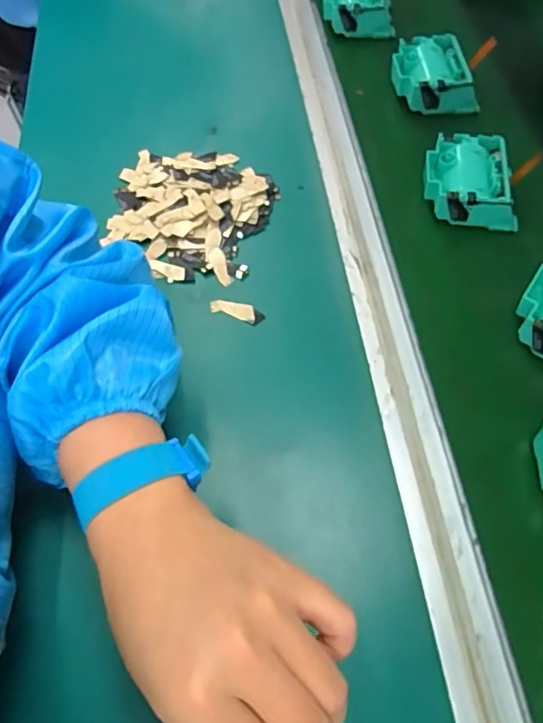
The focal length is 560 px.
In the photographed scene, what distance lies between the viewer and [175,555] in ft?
0.844

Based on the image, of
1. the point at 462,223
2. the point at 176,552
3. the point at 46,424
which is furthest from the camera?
the point at 462,223

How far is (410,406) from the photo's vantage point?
415 mm

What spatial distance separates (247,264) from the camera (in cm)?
47.0

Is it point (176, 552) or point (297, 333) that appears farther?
point (297, 333)

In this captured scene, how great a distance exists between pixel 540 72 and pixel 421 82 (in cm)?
13.5

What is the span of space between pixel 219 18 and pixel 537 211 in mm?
472

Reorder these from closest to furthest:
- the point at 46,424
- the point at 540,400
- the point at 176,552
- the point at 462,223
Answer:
1. the point at 176,552
2. the point at 46,424
3. the point at 540,400
4. the point at 462,223

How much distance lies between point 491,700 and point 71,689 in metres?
0.241

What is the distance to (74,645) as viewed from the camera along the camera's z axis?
0.352 metres

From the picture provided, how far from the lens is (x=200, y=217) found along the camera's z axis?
1.564 ft

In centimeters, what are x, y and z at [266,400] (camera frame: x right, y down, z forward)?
(-0.6, 2.4, 42.7)

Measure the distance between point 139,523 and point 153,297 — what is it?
0.418 feet

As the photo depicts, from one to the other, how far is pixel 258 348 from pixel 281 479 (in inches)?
3.96

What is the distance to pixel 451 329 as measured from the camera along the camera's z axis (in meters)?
0.466

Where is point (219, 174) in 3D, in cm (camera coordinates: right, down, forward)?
(-5.1, -18.2, 50.9)

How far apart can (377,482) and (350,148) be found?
31.7 centimetres

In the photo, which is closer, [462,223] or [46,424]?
[46,424]

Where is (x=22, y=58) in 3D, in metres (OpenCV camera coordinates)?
(-0.479, -0.588, 0.982)

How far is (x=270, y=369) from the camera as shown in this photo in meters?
0.435

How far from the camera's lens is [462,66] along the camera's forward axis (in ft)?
1.706

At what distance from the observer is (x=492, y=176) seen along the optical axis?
1.531ft
